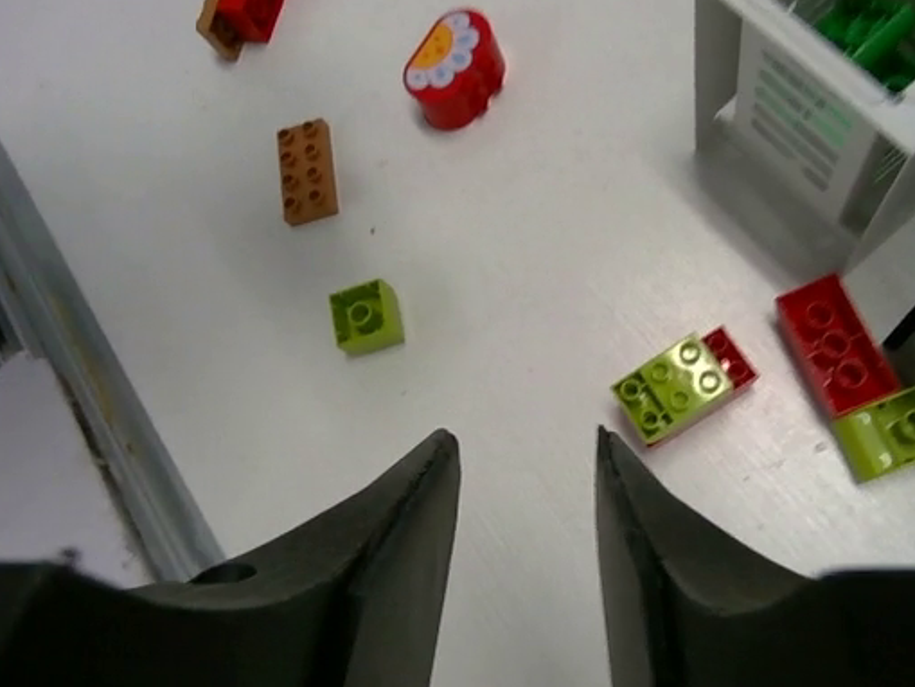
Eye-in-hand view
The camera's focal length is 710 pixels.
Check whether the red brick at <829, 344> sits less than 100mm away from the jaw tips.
No
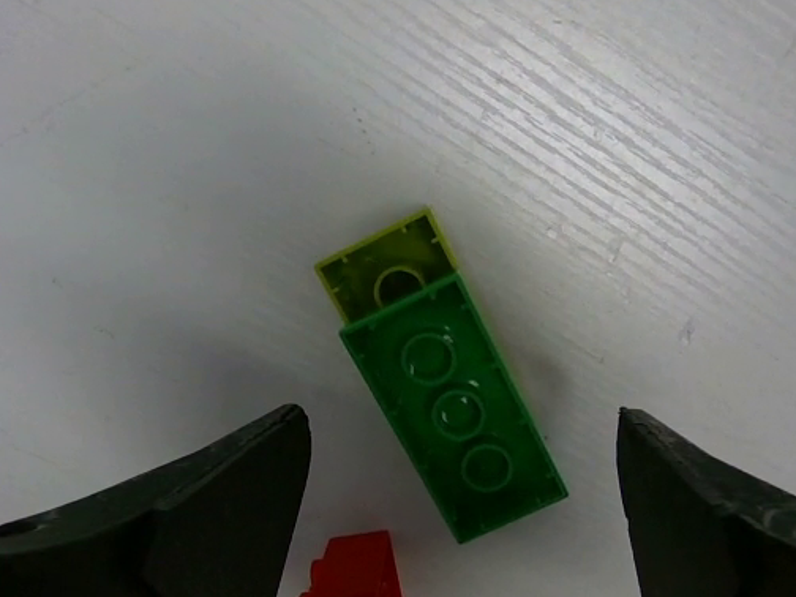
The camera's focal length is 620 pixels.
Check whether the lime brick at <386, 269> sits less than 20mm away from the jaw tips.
No
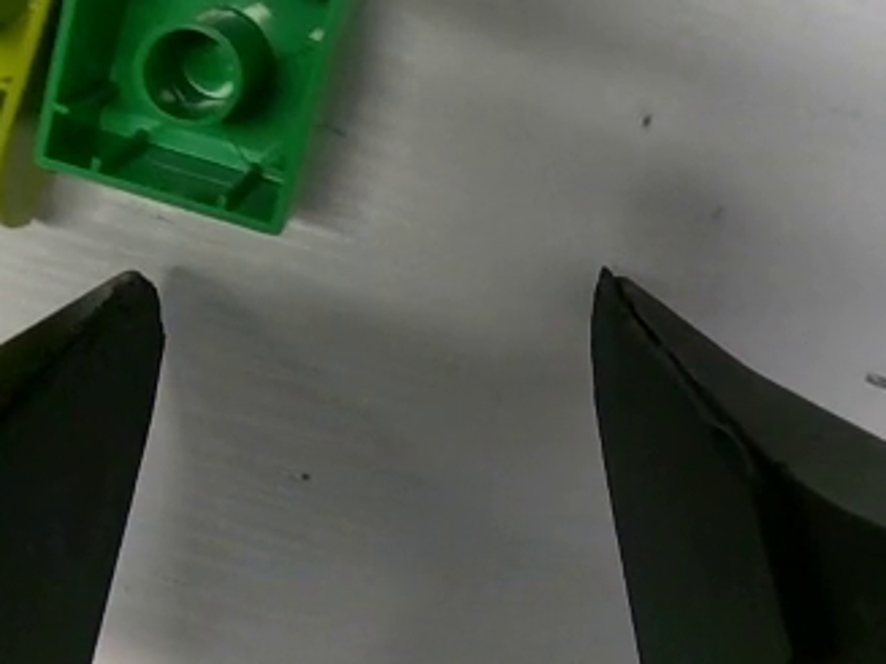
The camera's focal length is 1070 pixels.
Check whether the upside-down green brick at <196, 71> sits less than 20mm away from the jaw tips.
No
